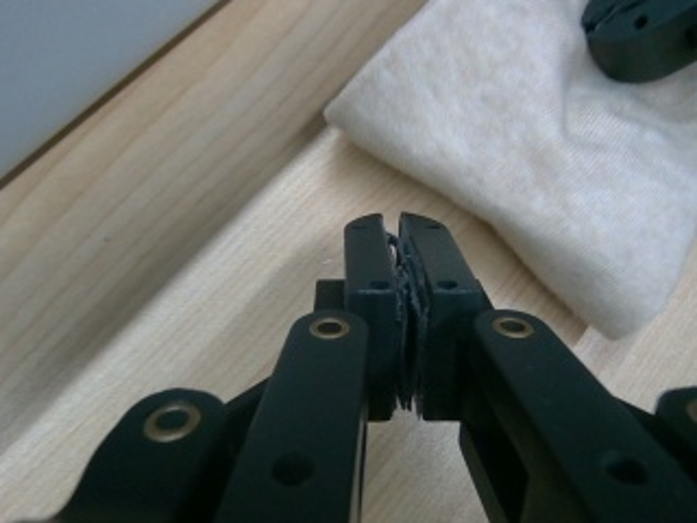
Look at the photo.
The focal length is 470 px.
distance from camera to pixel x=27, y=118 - 4.0 in
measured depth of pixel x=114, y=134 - 4.6 in
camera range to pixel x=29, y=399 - 4.1 in
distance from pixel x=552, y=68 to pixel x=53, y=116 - 4.6 in
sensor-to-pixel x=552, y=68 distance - 4.6 in
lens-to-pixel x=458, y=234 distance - 4.8 in
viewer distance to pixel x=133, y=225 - 4.5 in
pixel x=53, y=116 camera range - 4.2 in
